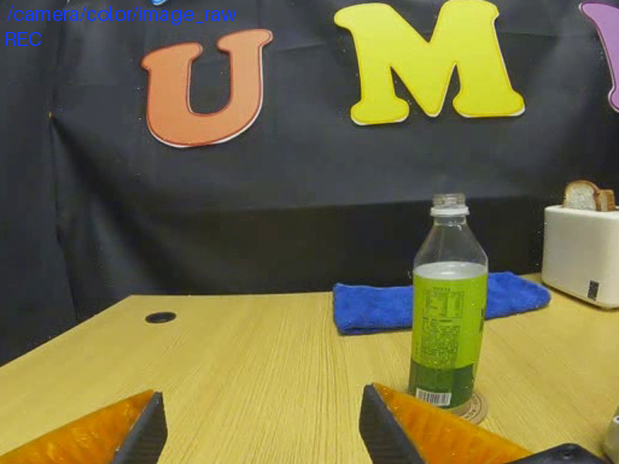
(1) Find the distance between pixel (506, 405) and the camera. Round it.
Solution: 0.27 m.
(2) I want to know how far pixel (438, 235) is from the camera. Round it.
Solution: 0.28 m.
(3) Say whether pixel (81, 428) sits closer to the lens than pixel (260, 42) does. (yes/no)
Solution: Yes.
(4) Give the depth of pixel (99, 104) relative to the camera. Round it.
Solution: 0.74 m.
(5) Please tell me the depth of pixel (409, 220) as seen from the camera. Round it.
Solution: 0.66 m.
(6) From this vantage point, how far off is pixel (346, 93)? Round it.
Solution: 0.67 m.
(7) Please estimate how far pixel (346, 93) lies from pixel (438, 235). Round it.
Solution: 0.49 m.
